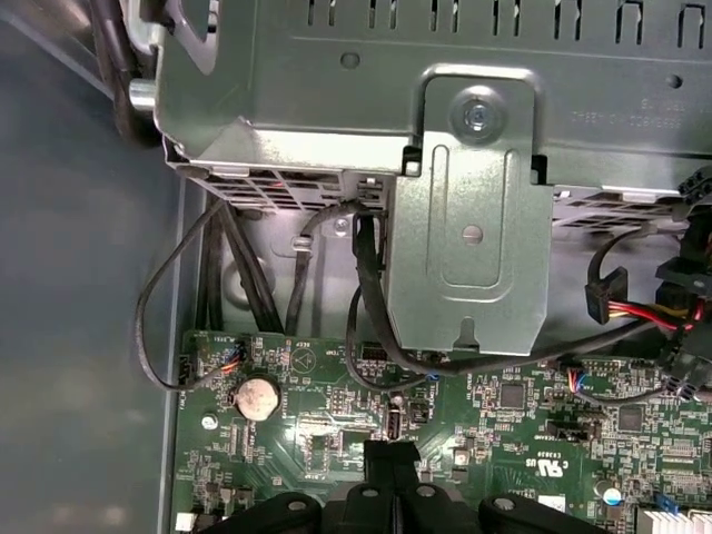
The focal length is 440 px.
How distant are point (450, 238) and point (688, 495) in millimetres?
194

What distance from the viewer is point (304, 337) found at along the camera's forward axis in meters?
0.215

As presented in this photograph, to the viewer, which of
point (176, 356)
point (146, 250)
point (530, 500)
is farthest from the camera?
point (176, 356)

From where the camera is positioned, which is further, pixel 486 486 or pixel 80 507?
pixel 486 486

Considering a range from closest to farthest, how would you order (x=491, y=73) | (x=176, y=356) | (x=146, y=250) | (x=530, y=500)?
(x=530, y=500) < (x=491, y=73) < (x=146, y=250) < (x=176, y=356)

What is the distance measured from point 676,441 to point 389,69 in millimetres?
219

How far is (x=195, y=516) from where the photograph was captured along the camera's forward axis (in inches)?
7.94

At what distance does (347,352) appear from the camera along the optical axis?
208 mm

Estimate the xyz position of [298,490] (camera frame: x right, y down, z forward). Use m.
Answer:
(-0.028, 0.106, 0.213)

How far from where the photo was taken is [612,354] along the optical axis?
22.3 centimetres

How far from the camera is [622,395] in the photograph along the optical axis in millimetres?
213

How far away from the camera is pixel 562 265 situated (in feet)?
0.749

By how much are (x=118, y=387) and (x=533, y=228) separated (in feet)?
0.520

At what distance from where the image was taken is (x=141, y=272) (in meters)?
0.178

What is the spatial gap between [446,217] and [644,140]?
6.6 cm

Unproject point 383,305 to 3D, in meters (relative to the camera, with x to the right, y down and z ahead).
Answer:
(0.009, 0.010, 0.141)

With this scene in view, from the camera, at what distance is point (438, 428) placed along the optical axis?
213mm

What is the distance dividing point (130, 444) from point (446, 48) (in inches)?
7.45

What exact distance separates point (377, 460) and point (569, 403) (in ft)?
0.422

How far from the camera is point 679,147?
134 millimetres

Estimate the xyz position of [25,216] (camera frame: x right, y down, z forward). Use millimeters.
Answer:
(-88, -15, 115)

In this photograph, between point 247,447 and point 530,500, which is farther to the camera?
point 247,447

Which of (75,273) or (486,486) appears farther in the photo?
(486,486)
